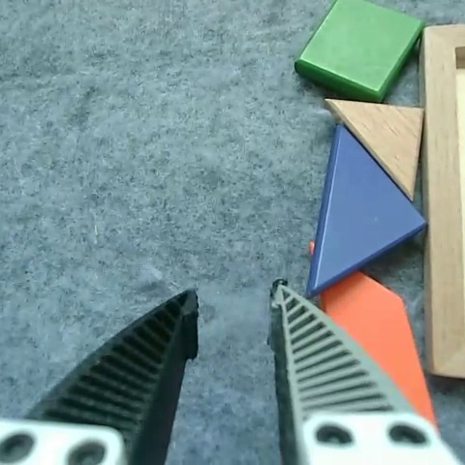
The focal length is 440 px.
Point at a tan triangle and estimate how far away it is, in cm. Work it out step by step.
Location: (389, 136)
Opposite edges: (368, 149), (415, 108)
Span in the image = √((415 − 368)² + (149 − 108)²) = 62 px
Real span ≈ 2.2 cm
Depth = focal length × real span ÷ span in the image = 440 × 2.2 ÷ 62 = 15.6 cm
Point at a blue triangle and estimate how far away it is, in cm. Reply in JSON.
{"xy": [359, 214], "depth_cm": 14.3}
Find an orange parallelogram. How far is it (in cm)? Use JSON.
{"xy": [384, 328], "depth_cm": 13.5}
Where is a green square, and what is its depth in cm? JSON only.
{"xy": [359, 43], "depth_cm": 16.0}
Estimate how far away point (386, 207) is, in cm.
14.4
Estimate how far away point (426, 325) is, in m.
0.139
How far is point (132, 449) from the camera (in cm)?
7.5
